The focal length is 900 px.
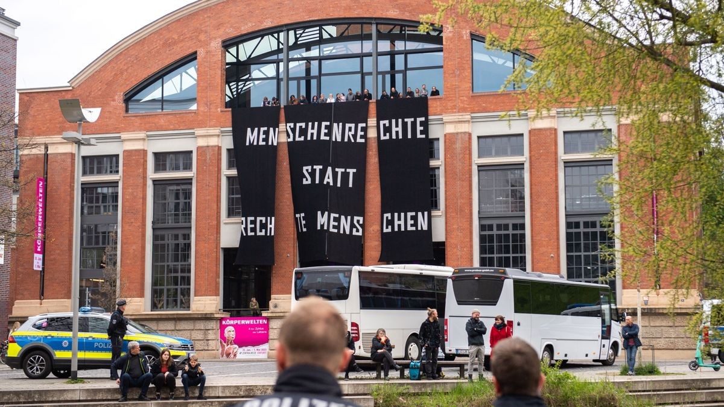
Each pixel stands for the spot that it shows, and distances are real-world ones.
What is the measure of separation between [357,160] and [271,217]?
15.5ft

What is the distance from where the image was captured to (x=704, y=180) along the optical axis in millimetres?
14570

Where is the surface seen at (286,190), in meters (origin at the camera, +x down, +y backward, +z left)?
(-0.62, -42.28, 3.52)

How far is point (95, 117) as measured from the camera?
23.0 meters

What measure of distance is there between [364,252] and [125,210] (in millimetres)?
11931

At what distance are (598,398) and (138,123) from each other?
3300cm

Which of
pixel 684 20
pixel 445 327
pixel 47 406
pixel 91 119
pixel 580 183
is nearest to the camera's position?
pixel 684 20

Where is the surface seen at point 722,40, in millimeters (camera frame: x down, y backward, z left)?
(-2431, -13461, -5379)

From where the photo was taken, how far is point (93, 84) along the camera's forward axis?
1781 inches

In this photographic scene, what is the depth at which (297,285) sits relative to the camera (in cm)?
2928

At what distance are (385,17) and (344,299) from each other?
18.3 meters

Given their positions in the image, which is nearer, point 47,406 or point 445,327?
point 47,406

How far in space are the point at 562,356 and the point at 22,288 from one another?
27683mm

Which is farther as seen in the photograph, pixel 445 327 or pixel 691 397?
pixel 445 327

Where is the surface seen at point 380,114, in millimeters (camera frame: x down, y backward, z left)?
(-4034, -41031, -837)

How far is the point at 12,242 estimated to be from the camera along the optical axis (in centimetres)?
2658

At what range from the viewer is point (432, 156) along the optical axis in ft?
136

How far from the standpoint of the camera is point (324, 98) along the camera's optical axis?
139 feet

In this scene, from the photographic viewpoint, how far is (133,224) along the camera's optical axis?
4334cm

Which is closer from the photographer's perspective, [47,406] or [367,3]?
[47,406]

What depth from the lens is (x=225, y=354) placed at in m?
38.4

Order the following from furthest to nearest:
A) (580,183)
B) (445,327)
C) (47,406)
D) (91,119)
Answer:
(580,183)
(445,327)
(91,119)
(47,406)

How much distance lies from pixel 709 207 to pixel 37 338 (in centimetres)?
1696
